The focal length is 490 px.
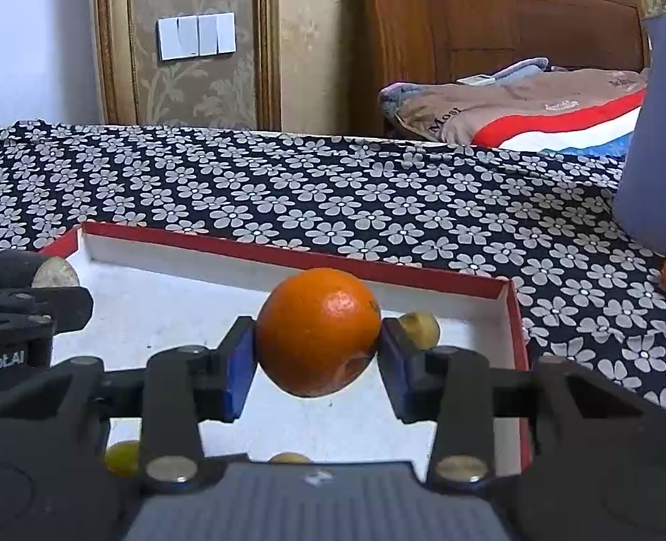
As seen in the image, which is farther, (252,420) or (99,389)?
(252,420)

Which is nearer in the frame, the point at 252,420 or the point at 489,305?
the point at 252,420

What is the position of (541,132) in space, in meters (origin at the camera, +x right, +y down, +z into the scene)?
(0.469, -0.296, 1.006)

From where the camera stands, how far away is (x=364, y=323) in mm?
136

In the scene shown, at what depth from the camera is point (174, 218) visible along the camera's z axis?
44.0cm

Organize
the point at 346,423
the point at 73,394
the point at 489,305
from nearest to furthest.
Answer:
the point at 73,394 < the point at 346,423 < the point at 489,305

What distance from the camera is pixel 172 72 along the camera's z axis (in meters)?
0.96

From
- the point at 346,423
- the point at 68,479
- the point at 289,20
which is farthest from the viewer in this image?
the point at 289,20

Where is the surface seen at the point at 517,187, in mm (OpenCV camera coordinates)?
(205, -88, 514)

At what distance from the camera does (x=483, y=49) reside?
132.2 centimetres

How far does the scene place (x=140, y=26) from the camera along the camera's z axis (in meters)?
0.87

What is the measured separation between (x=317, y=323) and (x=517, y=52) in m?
1.58

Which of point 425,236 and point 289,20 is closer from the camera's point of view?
point 425,236

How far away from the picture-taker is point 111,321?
0.31 m

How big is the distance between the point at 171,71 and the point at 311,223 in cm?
72.1

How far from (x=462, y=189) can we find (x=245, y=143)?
0.931 feet

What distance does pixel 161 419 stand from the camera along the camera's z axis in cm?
7.2

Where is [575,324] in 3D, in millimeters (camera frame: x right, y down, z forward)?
(171, 42, 319)

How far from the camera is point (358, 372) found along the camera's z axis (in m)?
0.14

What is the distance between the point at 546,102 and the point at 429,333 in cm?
115.2

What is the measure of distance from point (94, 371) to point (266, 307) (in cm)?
6.2

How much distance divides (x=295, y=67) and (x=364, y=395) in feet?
3.47

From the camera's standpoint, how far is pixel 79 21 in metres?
0.86
